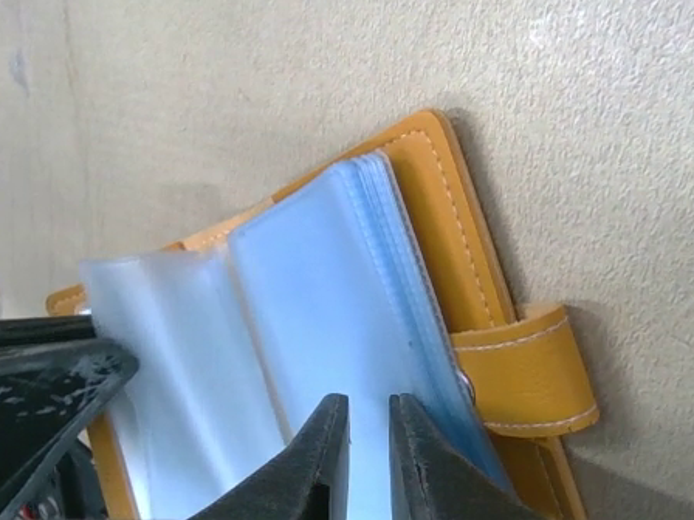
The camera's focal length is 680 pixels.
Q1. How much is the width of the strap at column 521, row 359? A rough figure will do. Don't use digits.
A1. Two centimetres.

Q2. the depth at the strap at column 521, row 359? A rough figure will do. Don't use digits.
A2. Twelve centimetres.

